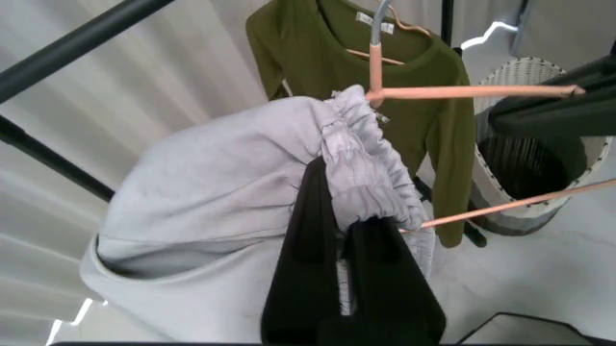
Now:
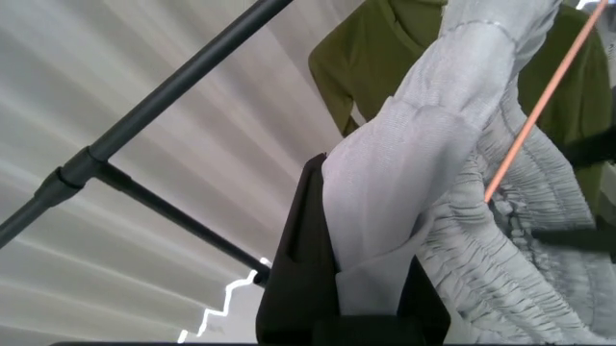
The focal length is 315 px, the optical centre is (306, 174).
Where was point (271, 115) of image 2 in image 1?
[202, 83]
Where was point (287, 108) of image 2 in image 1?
[219, 77]
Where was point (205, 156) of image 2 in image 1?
[125, 117]
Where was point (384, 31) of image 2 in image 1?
[308, 17]
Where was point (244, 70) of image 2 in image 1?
[174, 31]
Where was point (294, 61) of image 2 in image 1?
[226, 28]
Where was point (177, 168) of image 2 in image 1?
[92, 128]
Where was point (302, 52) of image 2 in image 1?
[238, 21]
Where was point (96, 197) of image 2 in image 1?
out of view
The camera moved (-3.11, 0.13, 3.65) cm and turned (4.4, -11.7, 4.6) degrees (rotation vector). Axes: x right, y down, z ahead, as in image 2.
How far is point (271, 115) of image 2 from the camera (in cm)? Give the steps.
In image 1: (202, 83)
Lens distortion: small
With the camera's turn undone = (202, 83) rotated by (-4.4, 11.7, -4.6) degrees = (265, 118)
Shift in x = 265 - 271 = -6 px, too small to triangulate
Depth ≈ 117.7 cm
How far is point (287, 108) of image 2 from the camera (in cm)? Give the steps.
In image 1: (219, 77)
Lens distortion: small
With the camera's turn undone = (219, 77) rotated by (-4.4, 11.7, -4.6) degrees = (280, 110)
Shift in x = 280 - 287 = -7 px, too small to triangulate
Depth ≈ 118.5 cm
